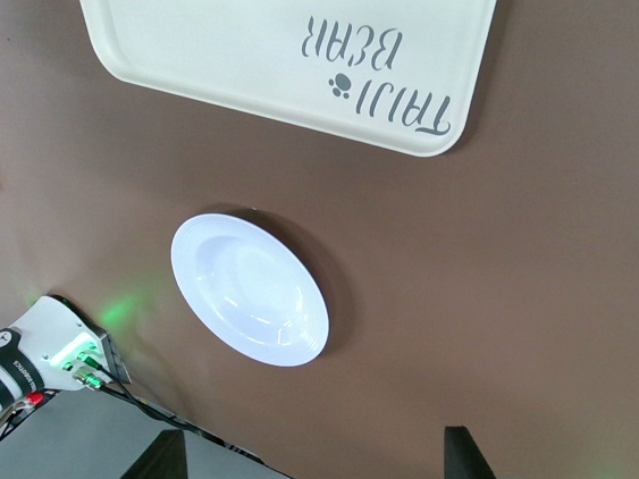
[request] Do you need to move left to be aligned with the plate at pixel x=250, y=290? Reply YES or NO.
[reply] YES
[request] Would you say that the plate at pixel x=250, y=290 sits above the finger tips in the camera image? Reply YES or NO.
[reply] YES.
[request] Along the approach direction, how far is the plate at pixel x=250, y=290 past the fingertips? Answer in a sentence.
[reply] Looking down the gripper's axis, the fingertips are behind the plate at pixel x=250, y=290 by 39.1 cm.
